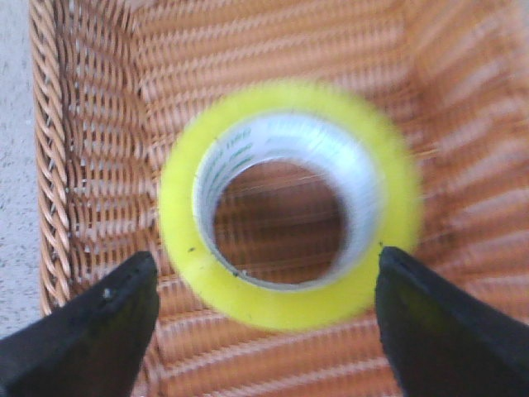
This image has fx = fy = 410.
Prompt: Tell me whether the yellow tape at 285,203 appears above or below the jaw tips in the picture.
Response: above

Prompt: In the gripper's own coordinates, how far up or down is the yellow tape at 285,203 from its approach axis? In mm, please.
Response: 28 millimetres down

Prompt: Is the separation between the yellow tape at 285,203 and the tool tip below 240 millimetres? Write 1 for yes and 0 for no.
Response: 1

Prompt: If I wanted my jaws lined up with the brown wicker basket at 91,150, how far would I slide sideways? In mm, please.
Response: 92 millimetres to the left

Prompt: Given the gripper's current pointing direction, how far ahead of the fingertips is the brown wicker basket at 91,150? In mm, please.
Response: 119 millimetres

